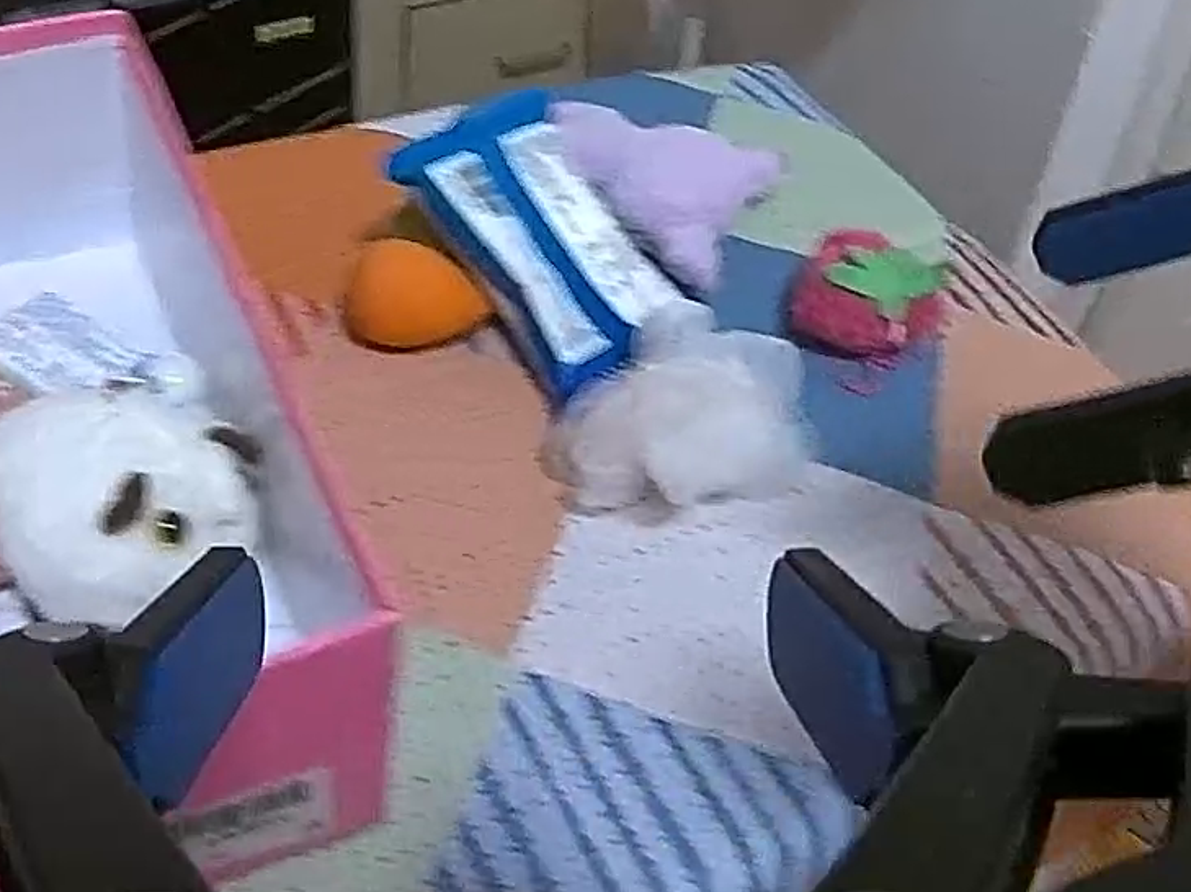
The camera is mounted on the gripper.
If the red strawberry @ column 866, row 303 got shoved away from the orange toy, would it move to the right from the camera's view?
yes
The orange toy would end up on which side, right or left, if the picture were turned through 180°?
right
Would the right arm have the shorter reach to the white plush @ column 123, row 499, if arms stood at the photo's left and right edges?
no
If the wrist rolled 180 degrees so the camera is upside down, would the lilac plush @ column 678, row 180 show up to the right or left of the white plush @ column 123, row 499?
left
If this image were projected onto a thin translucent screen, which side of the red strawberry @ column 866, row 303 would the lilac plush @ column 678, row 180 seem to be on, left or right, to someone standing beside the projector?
left
